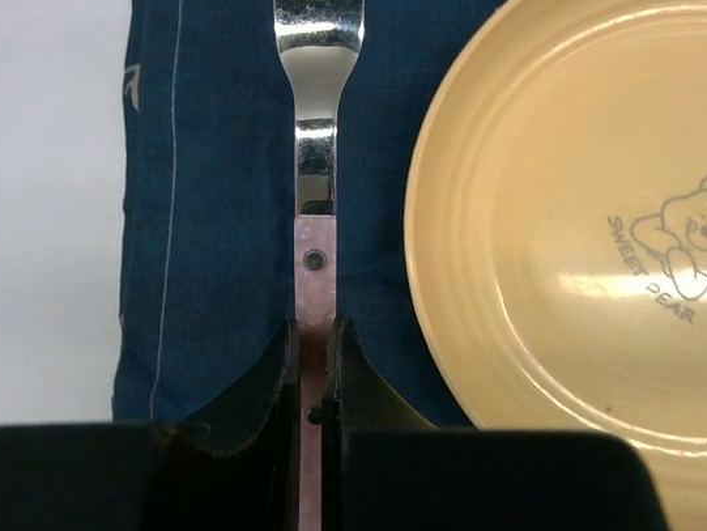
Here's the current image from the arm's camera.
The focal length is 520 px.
Q: Find the distance between the spot at x=177, y=359 and the camera.
A: 7.9 inches
Q: Hey, which is nearer the camera, the spot at x=618, y=376 or the spot at x=68, y=374?
A: The spot at x=618, y=376
Q: Range to the spot at x=140, y=241?
A: 8.2 inches
Q: What's the range from the camera to the spot at x=608, y=134?
A: 7.3 inches
